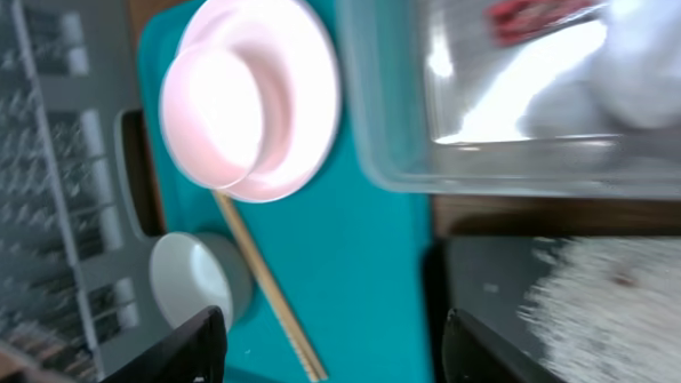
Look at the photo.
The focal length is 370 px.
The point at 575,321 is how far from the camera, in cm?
25.0 cm.

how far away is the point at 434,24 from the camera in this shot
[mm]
256 mm.

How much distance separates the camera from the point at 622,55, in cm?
18.4 cm.

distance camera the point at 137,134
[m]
0.430 m.

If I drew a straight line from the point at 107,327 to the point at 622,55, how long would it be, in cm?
49.7 cm.

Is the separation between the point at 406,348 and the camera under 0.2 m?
No.

